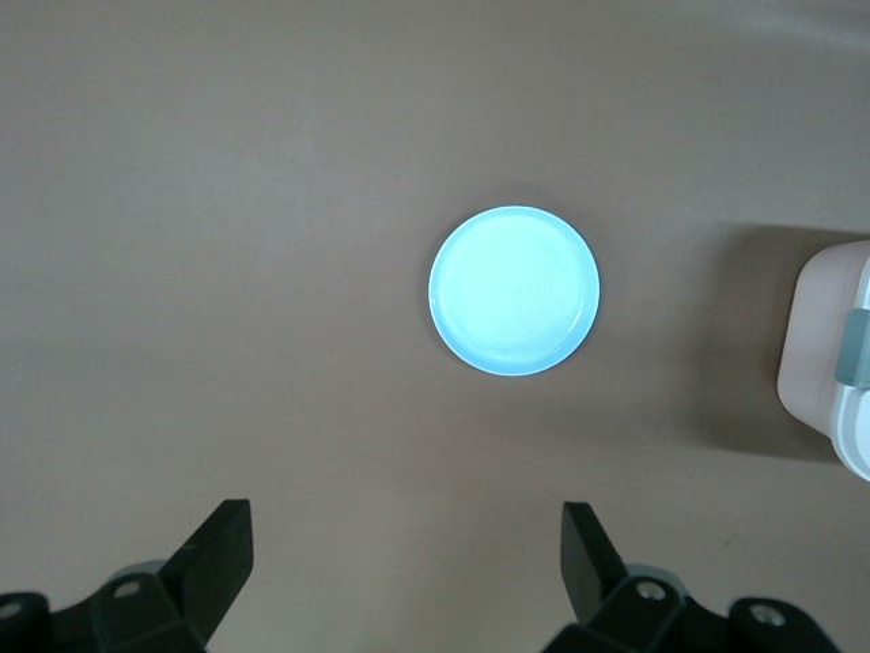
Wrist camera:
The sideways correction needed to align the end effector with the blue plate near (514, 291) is 9.3 centimetres right.
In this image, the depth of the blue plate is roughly 58.9 centimetres.
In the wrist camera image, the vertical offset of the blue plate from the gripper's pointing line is 7.0 centimetres up.
